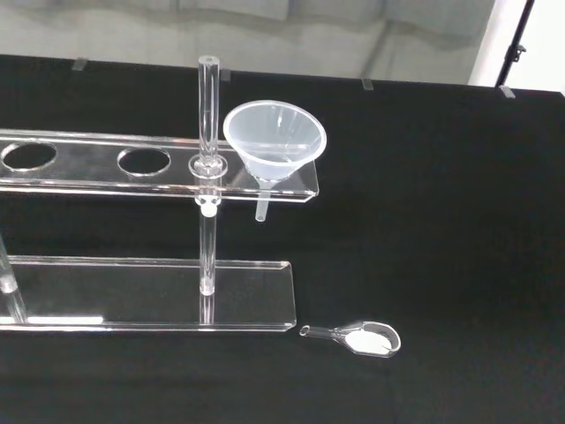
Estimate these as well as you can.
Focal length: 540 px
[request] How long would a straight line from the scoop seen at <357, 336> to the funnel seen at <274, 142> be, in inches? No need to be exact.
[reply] about 9 in
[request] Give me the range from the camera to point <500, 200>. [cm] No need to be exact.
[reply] about 81 cm
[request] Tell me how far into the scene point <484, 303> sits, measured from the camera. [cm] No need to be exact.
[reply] about 65 cm
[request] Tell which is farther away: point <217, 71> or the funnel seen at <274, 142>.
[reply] the funnel seen at <274, 142>
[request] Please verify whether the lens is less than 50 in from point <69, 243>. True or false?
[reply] true
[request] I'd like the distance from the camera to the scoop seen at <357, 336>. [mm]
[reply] about 587 mm
